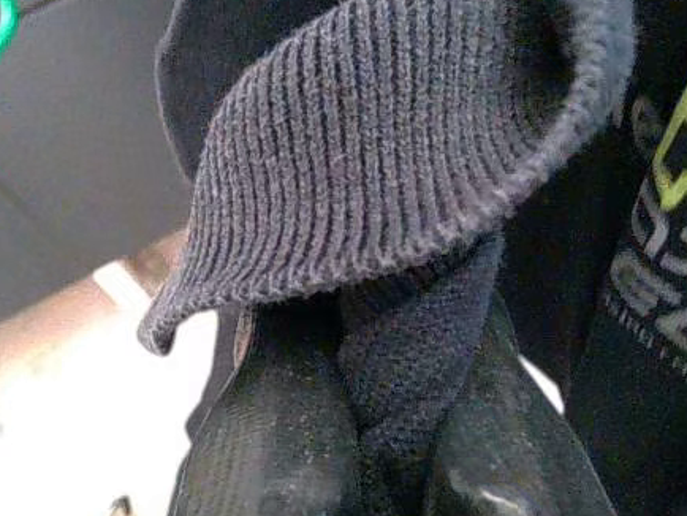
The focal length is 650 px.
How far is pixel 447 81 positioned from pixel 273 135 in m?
0.018

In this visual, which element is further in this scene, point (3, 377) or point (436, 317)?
point (3, 377)

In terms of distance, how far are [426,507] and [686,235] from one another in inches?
8.74

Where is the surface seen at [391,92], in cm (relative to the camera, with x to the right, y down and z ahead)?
(0.5, -1.6, 6.1)

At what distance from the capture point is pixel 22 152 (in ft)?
2.012

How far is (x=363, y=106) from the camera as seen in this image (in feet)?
0.203

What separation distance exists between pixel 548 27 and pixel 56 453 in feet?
3.194

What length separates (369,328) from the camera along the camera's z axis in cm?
6.6

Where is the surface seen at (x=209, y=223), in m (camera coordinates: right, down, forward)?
(-0.015, -0.004, 0.073)

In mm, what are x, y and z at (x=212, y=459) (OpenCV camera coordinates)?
(-12, 19, 60)

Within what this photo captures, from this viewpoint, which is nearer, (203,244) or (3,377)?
(203,244)

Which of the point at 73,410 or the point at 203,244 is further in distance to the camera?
the point at 73,410

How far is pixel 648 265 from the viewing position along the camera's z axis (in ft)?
0.882

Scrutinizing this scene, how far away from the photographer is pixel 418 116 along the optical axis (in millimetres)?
61

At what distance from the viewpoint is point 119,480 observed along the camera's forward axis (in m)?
0.853

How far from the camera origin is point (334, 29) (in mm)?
63

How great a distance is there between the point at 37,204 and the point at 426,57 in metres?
0.701

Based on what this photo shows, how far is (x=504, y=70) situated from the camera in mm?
61

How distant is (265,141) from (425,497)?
39mm

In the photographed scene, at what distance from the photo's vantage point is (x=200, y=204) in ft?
0.248
